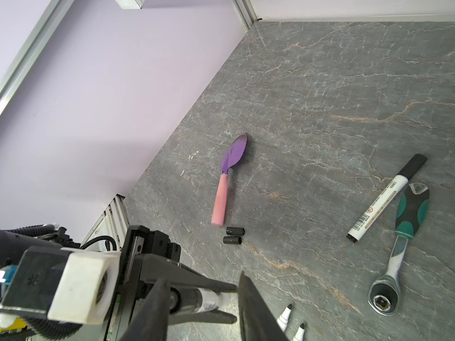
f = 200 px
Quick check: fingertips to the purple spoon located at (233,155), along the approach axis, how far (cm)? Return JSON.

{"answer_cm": 35.2}

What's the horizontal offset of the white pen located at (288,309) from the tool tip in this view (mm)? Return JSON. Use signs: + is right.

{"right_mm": 123}

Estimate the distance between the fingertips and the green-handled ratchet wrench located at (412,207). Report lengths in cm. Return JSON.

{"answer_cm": 29.3}

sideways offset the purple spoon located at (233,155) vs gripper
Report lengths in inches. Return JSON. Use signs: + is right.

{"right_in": 2.6}

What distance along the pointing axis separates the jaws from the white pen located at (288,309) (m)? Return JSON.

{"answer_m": 0.116}

